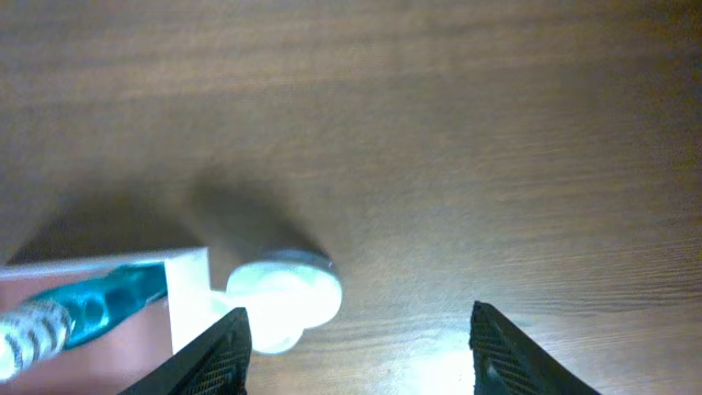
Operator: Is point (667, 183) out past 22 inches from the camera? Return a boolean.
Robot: False
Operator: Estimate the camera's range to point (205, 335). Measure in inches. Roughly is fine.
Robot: Approx. 3 inches.
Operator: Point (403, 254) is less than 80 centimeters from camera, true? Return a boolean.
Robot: True
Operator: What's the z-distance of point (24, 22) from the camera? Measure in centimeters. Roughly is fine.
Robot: Approx. 35 centimeters.
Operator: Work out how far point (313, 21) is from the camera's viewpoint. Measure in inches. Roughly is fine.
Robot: Approx. 14 inches.
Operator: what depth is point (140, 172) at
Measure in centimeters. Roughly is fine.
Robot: Approx. 35 centimeters.
